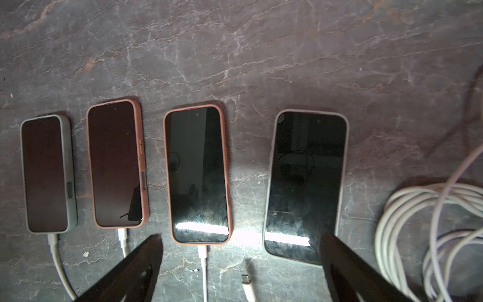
Gripper pointing at the phone at (309, 143) with under 4 cm of offset from its axis? Answer yes or no.
No.

Could you work out how far sideways the hand has to go to line up with the pale-cased smartphone at (46, 145)? Roughly is fine. Reply in plain English.
Maybe 27 cm to the left.

Approach-axis distance from fingertips to the phone at (309, 143), please. Roughly is fine. Reply in plain English.
About 10 cm.

The pale-cased smartphone at (46, 145): how far in front of the fingers, along the direction the hand points? Roughly is fine. Reply in plain English.
15 cm.

